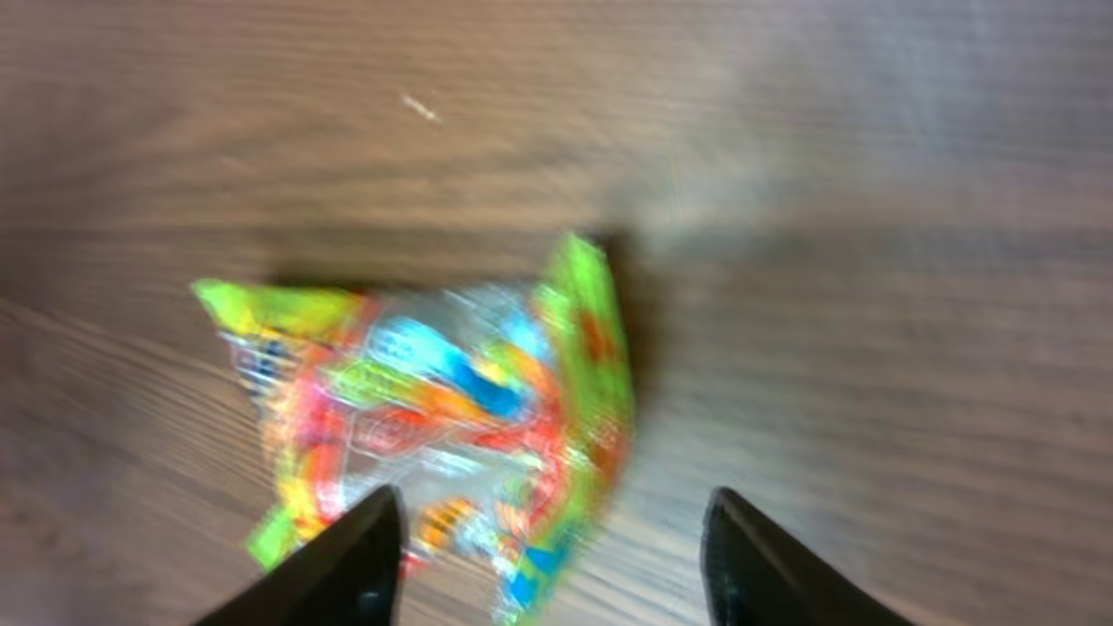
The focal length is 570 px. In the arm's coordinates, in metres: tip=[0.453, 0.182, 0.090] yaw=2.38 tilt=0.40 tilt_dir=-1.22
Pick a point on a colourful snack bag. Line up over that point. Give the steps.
Colourful snack bag: at (446, 393)
Spot straight below the gripper: (659, 350)
Gap right in the image ≈ -0.057 m
Gap up in the image ≈ -0.010 m
Image right, in the arm's axes = (cos(yaw), sin(yaw)) = (cos(2.38), sin(2.38)) = (-0.724, 0.690)
Image up, in the arm's axes = (-sin(yaw), cos(yaw)) = (-0.690, -0.724)
Move = gap right * image right + gap up * image up = -0.057 * (-0.724, 0.690) + (-0.010) * (-0.690, -0.724) = (0.048, -0.032) m
Target = tip + move = (0.453, 0.182) + (0.048, -0.032) = (0.501, 0.150) m
Length of the move = sqrt(0.048^2 + (-0.032)^2) = 0.058 m
Already lined up (within 0.02 m)? 0.058 >= 0.02, so no
